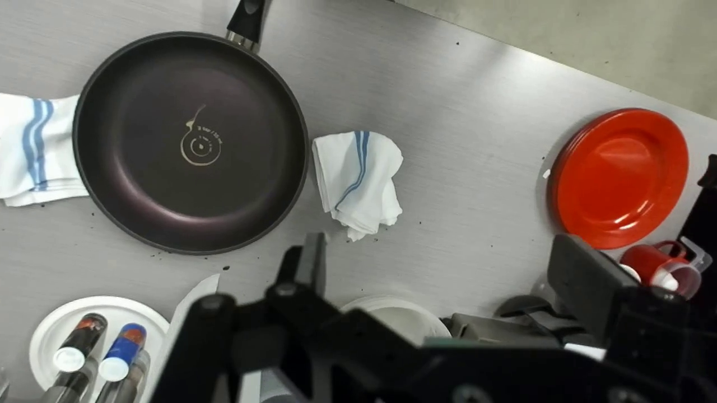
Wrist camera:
<question>Which has the narrower real-world width, the plate at (x=618, y=185) or the towel at (x=357, y=155)? Format: JSON</question>
<answer>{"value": "towel"}</answer>
<question>Which way across the photo must the pan at (x=190, y=137) be dragged so that it reaches the plate at (x=618, y=185)? Answer right or left. Format: JSON</question>
<answer>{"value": "right"}</answer>
<question>Imagine someone sliding the towel at (x=357, y=155) over to the pan at (x=190, y=137). Right or left, in the image? Format: JSON</question>
<answer>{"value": "left"}</answer>
